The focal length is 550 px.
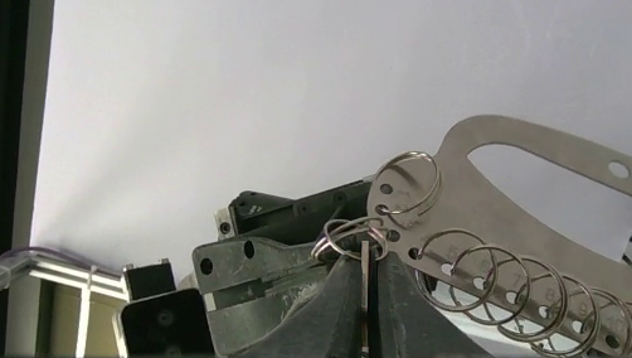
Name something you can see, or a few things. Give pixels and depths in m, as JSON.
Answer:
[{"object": "bright pale wall", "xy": [277, 39], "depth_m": 0.786}]

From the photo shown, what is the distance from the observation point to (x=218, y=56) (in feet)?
2.650

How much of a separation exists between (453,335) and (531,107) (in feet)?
2.378

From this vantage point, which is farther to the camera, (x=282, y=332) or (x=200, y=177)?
(x=200, y=177)

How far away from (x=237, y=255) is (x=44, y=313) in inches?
137.94

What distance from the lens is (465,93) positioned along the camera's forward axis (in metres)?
0.755

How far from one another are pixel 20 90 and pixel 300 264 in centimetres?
278.3

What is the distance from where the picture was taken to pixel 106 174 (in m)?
0.888

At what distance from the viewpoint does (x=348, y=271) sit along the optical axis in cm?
12.5

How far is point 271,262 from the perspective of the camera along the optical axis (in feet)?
0.710

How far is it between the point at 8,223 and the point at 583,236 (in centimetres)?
280.1

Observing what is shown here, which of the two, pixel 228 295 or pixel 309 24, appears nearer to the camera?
pixel 228 295

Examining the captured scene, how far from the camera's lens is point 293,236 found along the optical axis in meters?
0.247

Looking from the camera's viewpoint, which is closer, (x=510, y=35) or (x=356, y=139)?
(x=510, y=35)

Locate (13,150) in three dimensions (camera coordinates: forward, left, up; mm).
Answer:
(2710, 1410, 130)

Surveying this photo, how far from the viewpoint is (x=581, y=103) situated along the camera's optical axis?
2.388 feet

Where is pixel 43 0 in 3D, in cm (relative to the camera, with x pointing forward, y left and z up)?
(247.9, 115.8, 76.2)

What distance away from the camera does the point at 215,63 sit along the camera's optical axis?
811 millimetres
